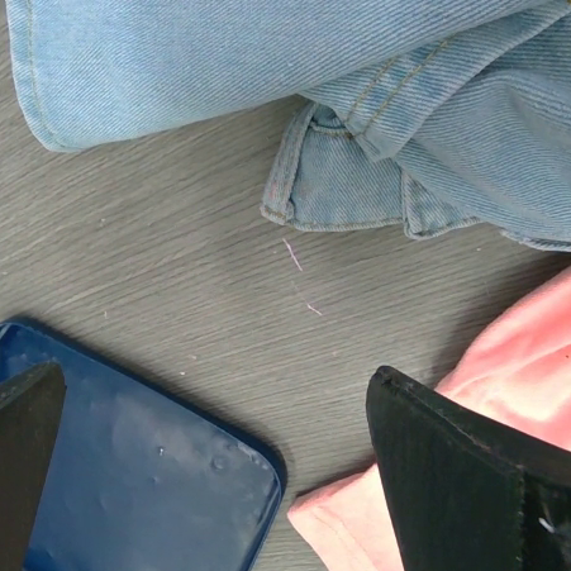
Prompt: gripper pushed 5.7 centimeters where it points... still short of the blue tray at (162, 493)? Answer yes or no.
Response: no

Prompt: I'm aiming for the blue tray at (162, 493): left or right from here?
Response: left

